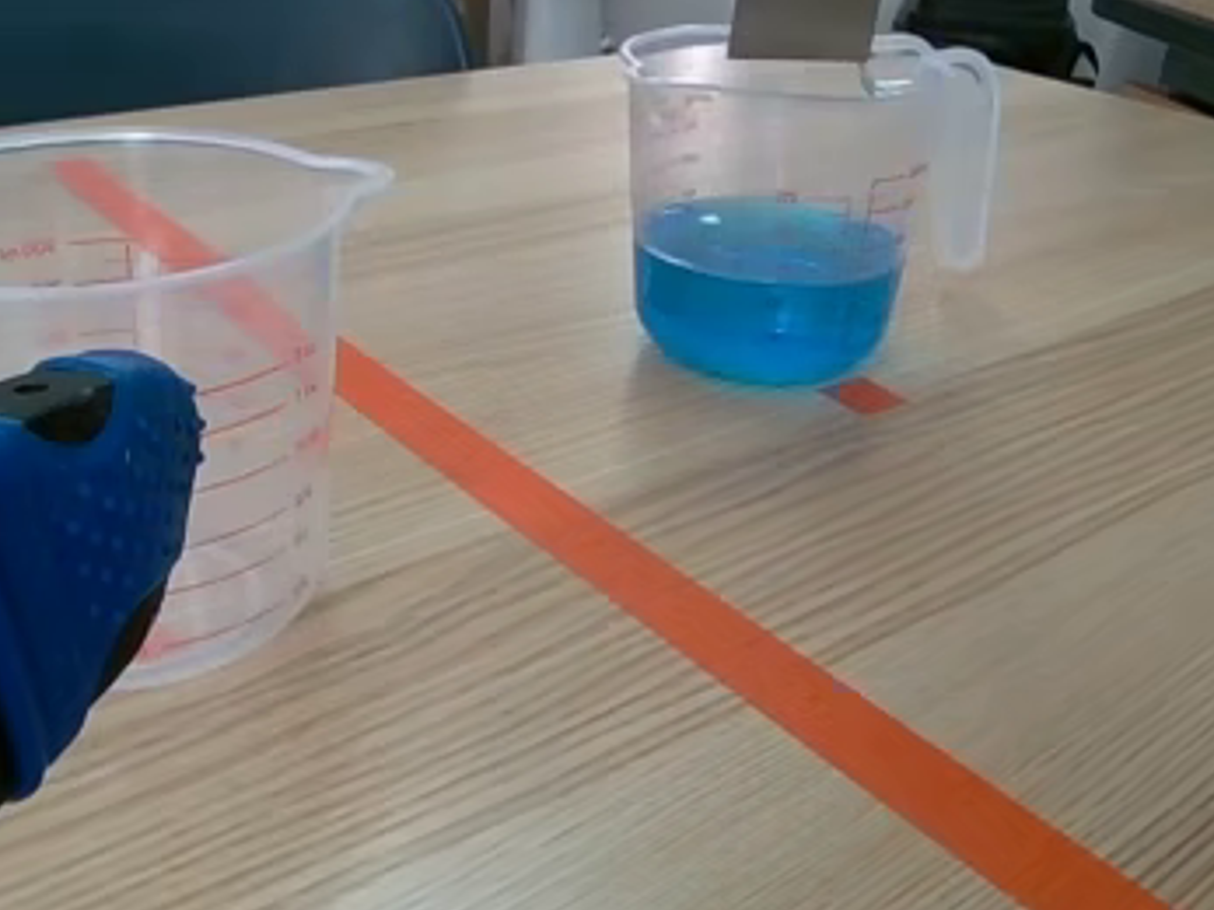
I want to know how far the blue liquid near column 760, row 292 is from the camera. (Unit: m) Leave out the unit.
0.377
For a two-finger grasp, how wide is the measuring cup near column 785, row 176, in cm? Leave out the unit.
8.9
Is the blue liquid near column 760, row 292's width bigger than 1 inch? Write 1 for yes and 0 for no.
1
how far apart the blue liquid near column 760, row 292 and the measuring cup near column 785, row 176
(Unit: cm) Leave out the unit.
3.4
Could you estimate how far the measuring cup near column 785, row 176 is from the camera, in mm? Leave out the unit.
358
